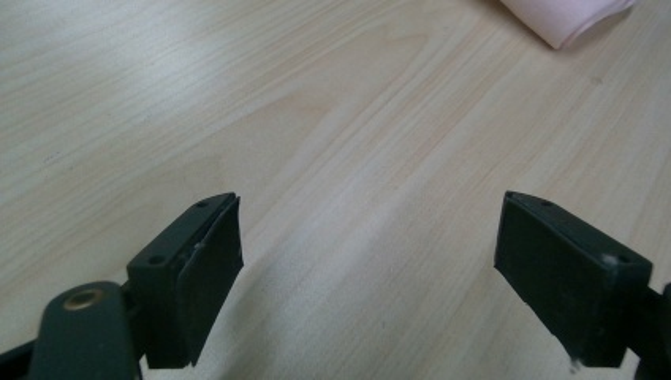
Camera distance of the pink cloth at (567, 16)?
Approx. 17.8 centimeters.

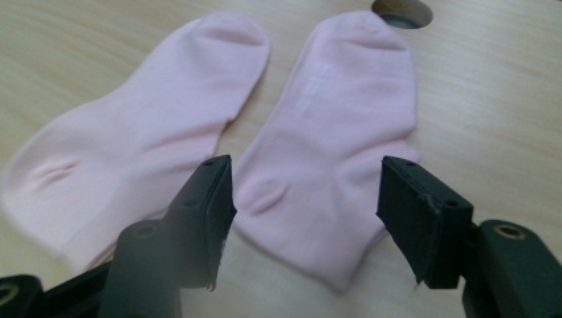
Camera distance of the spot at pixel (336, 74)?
Approx. 18.9 centimeters.

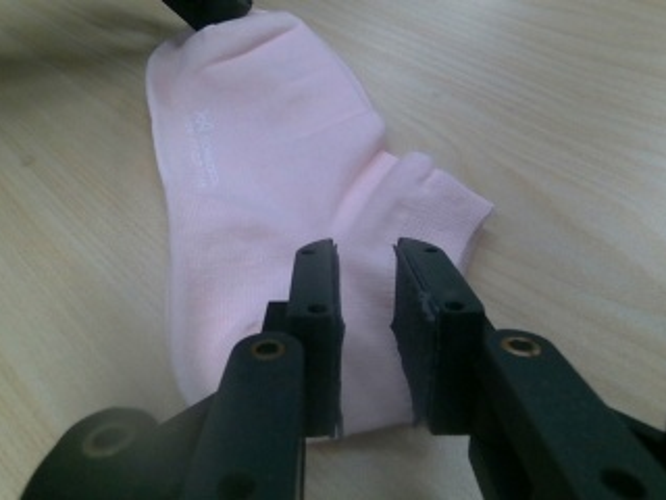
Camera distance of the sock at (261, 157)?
Approx. 16.2 centimeters.

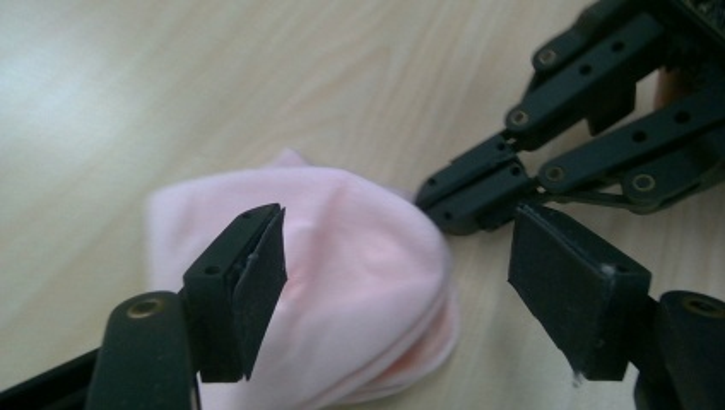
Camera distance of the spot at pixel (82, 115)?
Approx. 17.4 centimeters.

